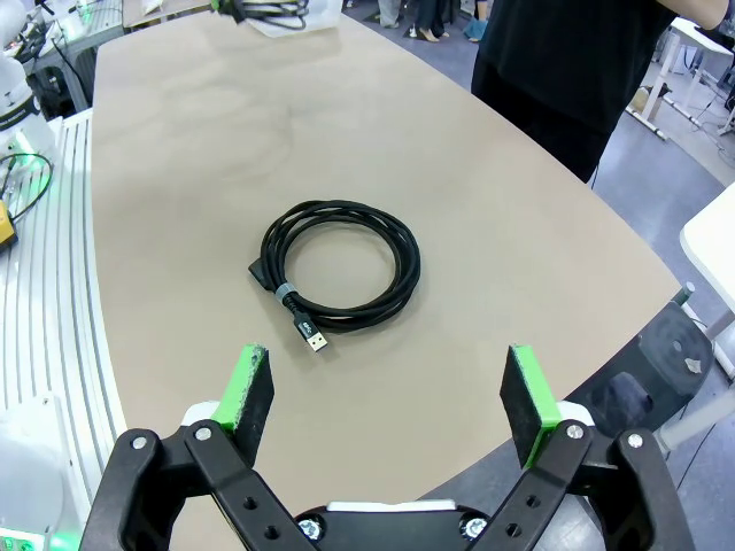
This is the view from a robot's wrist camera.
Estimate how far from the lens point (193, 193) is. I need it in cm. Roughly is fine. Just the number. 45
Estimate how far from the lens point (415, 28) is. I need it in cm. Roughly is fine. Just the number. 293
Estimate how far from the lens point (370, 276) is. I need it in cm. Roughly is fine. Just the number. 40
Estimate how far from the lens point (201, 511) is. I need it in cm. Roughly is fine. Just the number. 26
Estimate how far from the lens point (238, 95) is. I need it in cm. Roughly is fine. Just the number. 59
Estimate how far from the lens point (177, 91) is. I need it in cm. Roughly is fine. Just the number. 61
